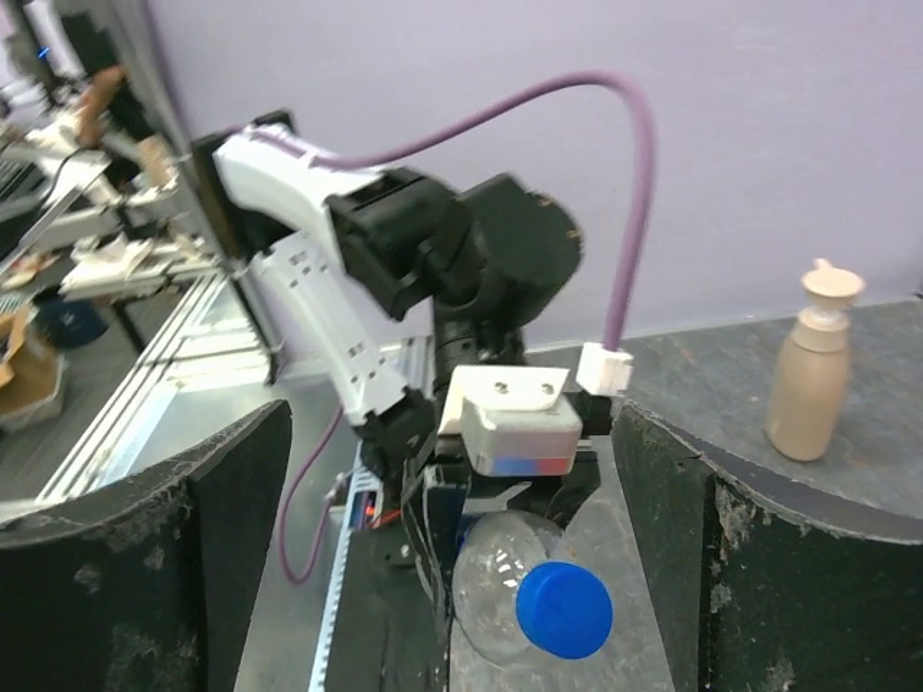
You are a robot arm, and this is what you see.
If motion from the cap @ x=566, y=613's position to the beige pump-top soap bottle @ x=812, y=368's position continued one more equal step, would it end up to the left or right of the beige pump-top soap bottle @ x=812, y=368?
Right

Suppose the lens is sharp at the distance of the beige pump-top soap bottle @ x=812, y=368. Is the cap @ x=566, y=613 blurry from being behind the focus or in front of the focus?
In front of the focus

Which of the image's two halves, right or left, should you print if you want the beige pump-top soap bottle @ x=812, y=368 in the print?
Right

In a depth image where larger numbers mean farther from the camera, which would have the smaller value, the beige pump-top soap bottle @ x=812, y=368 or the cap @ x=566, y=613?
The cap

